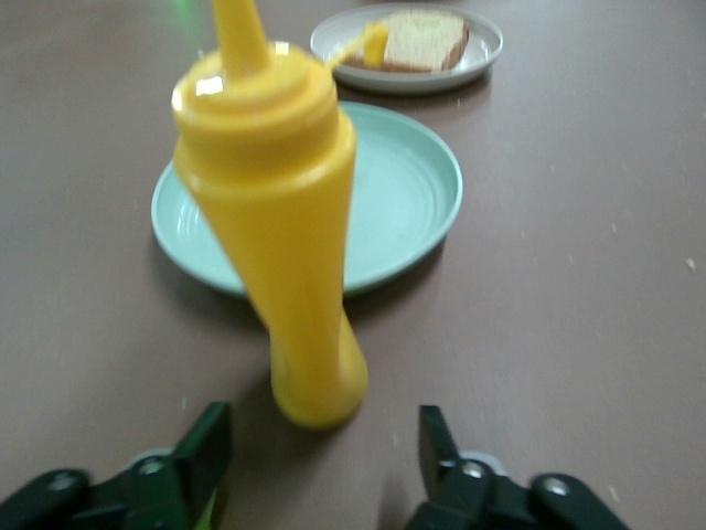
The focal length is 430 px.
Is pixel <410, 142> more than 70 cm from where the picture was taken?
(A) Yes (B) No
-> (B)
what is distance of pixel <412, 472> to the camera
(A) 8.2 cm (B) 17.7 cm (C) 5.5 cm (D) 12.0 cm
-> (B)
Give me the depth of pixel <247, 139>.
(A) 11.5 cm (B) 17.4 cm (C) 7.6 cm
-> (C)
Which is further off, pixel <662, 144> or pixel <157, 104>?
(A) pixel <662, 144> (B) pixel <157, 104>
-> (B)
